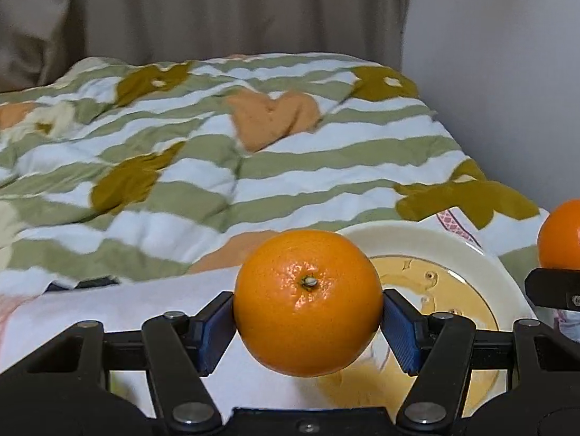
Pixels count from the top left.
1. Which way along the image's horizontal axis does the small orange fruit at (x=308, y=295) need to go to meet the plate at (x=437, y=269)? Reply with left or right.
right
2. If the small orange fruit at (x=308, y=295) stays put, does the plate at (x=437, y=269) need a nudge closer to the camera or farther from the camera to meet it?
closer
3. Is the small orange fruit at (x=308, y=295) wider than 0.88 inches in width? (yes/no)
yes
